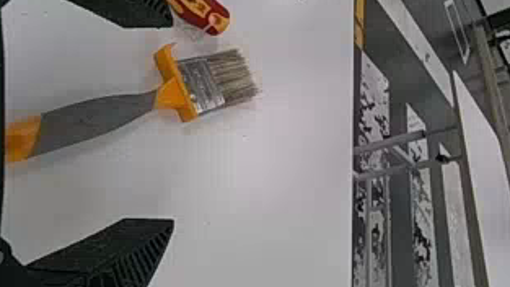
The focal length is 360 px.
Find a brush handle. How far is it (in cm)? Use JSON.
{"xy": [82, 121], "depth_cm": 21.8}
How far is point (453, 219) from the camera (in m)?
3.168
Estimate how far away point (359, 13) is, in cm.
270.2
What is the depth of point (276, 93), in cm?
40.6
